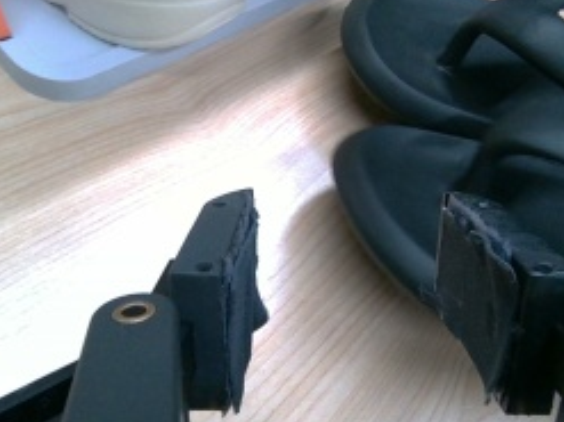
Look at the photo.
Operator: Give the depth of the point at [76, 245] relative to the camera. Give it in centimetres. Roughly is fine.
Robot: approx. 18 cm
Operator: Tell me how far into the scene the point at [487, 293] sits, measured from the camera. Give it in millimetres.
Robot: approx. 85 mm
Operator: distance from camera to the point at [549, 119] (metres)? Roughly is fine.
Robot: approx. 0.19 m
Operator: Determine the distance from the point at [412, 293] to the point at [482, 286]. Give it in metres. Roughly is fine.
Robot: approx. 0.10 m
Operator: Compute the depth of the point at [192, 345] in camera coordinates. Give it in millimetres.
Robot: approx. 78 mm
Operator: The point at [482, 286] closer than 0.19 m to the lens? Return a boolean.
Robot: true
